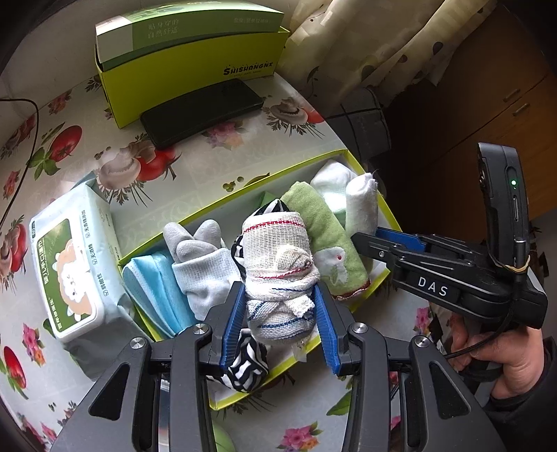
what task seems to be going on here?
a gripper is putting a rolled cloth into a box of cloth items or taking it out.
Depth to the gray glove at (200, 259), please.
14.9cm
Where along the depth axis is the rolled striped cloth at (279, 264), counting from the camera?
11.2cm
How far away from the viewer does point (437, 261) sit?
11.5cm
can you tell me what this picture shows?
a gripper with blue-tipped fingers is at a rolled white cloth over a yellow-edged box of cloth items, on a table with a vegetable and flower print, while a person's hand holds another black device on the right.
